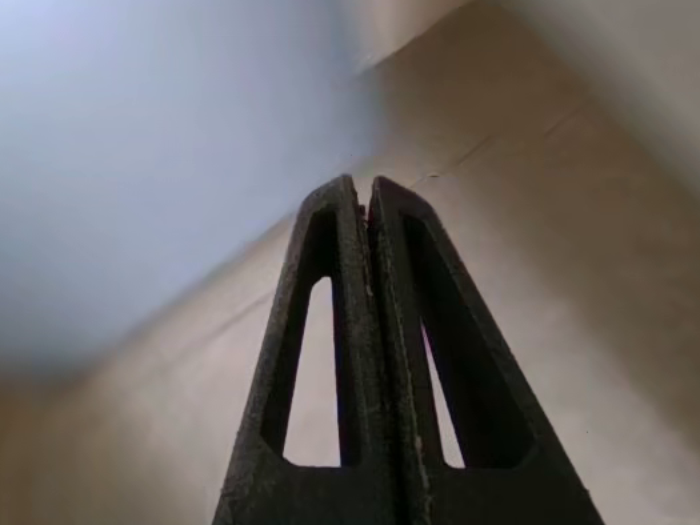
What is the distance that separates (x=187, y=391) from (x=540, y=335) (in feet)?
1.658

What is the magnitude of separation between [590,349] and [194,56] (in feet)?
2.254

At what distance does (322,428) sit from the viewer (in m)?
1.152

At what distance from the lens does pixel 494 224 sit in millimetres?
1285

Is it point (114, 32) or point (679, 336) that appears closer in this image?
point (114, 32)

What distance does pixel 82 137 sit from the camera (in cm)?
83.9

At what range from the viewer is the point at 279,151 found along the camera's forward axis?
3.603ft

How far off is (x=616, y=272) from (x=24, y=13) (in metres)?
0.881

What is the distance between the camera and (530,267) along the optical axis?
1.260 metres

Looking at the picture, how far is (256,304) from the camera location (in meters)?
1.255

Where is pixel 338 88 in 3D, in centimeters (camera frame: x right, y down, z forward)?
(-1.6, -22.0, 107.5)

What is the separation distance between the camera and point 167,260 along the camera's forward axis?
1138 millimetres

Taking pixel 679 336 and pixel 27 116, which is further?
pixel 679 336

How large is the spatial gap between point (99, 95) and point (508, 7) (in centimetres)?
77.4

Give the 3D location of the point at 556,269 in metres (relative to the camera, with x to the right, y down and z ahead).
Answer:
(0.292, 0.007, 1.255)

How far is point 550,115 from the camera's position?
1.333m

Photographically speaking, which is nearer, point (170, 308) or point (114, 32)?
point (114, 32)

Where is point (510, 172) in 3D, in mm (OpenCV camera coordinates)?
(237, -138, 1308)

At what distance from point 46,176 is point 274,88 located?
0.928 ft

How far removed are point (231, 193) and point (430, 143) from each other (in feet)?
1.210

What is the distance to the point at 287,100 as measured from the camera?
40.32 inches
